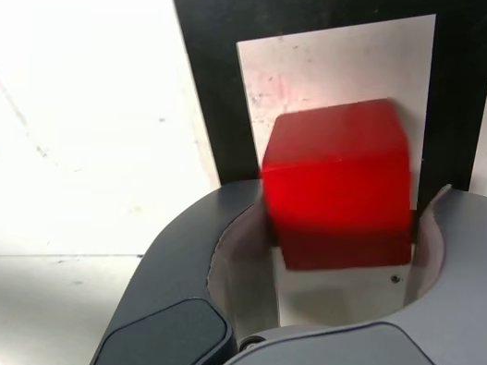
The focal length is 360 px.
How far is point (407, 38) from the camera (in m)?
0.110
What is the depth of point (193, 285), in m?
0.080
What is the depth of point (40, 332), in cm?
24.7
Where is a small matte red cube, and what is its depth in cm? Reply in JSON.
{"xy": [337, 170], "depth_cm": 9.4}
